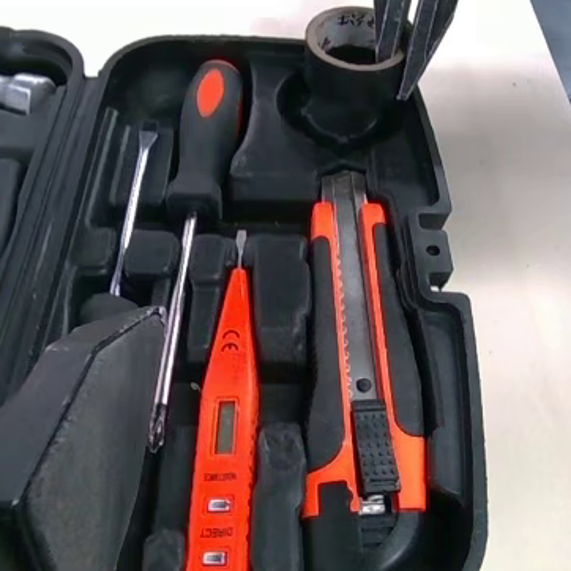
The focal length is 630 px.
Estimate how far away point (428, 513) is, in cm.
17.8
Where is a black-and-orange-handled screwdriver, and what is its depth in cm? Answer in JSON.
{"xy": [218, 563], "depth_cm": 16.0}
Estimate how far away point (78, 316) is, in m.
0.20
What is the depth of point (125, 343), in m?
0.09
